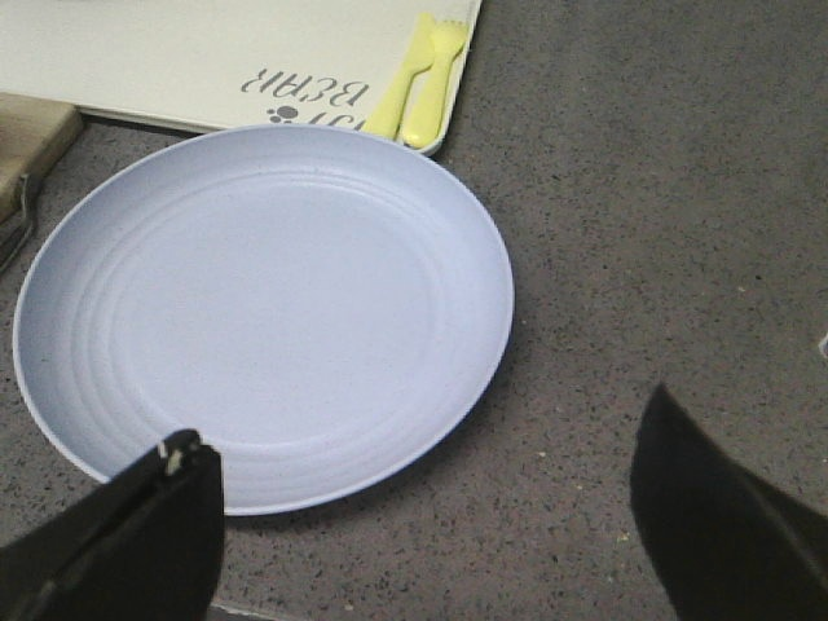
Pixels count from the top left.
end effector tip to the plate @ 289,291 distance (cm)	23
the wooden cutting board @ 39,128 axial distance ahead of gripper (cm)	29
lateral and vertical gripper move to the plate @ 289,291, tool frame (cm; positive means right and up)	[-7, -4]
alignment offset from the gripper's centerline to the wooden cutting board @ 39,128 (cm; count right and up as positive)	[-22, +3]
